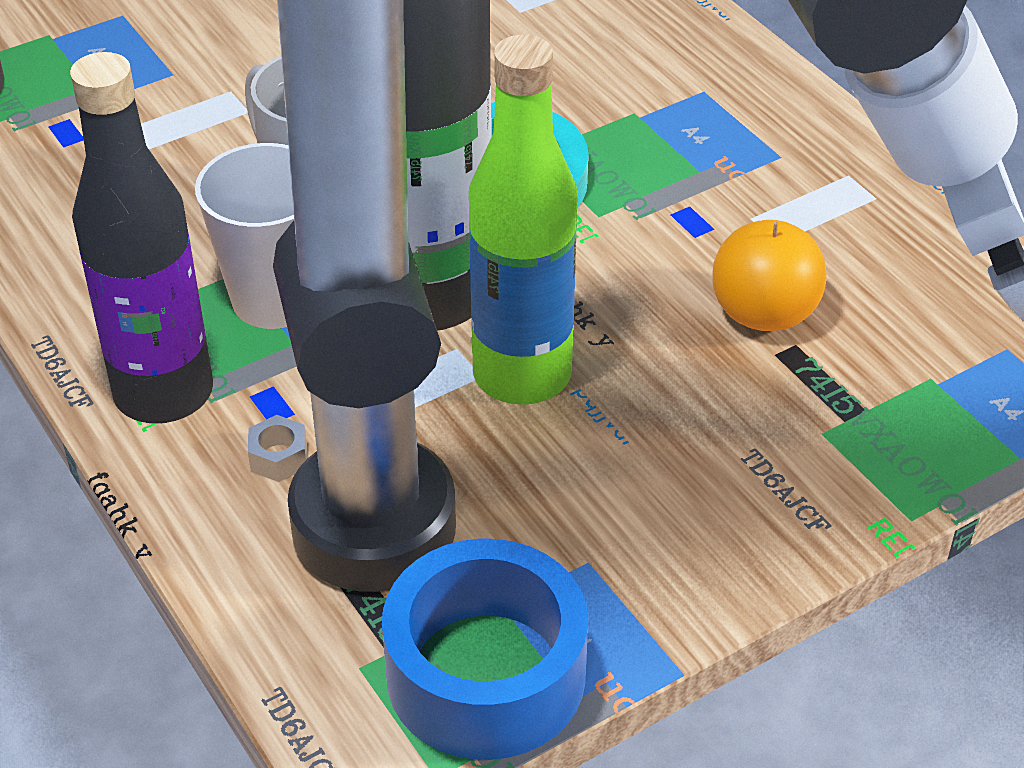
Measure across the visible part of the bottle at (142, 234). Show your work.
Physical span ~ 5.9 cm
Edge pixels: (79, 249), (186, 225)
Apparent span = sqrt((186 - 79)**2 + (249 - 225)**2) = 110 px
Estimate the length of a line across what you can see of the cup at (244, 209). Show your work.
Physical span ~ 10.9 cm
Edge pixels: (240, 146), (254, 325)
Apparent span = sqrt((254 - 240)**2 + (325 - 146)**2) = 180 px
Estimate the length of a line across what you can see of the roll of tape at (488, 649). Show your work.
Physical span ~ 9.9 cm
Edge pixels: (384, 649), (586, 649)
Apparent span = 586 - 384 = 202 px
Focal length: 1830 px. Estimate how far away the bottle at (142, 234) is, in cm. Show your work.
Depth = focal length * physical span / apparent span = 1830 * 5.9 / 110 = 98.2 cm
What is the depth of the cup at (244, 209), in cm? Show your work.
Depth = focal length * physical span / apparent span = 1830 * 10.9 / 180 = 110.8 cm
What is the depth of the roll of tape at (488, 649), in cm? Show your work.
Depth = focal length * physical span / apparent span = 1830 * 9.9 / 202 = 89.7 cm
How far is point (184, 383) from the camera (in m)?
1.06
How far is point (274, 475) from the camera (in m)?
1.04
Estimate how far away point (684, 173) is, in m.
1.24
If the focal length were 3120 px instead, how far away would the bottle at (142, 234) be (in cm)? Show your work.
Depth = focal length * physical span / apparent span = 3120 * 5.9 / 110 = 167.3 cm
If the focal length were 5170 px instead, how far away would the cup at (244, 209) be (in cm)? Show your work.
Depth = focal length * physical span / apparent span = 5170 * 10.9 / 180 = 313.1 cm
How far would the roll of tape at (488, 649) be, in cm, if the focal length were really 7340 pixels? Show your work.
Depth = focal length * physical span / apparent span = 7340 * 9.9 / 202 = 359.7 cm
